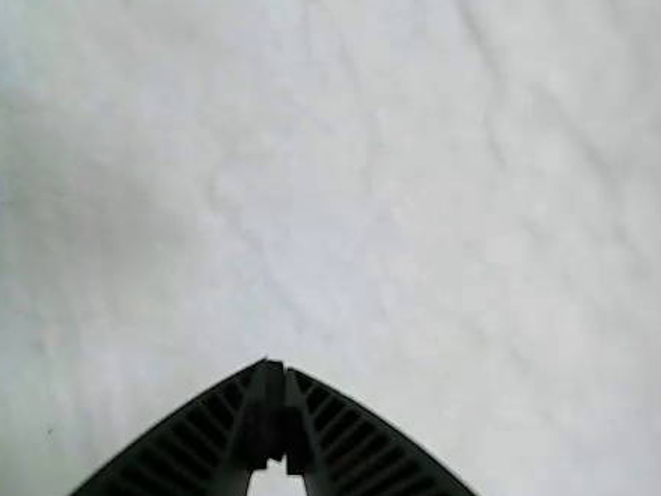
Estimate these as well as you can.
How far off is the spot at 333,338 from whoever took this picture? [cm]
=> 17.2 cm.
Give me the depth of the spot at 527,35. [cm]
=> 15.4 cm.
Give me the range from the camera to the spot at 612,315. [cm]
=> 16.9 cm.
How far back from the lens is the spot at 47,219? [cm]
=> 16.7 cm.
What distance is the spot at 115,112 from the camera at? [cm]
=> 16.0 cm.
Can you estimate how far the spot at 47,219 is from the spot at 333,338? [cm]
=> 7.6 cm.
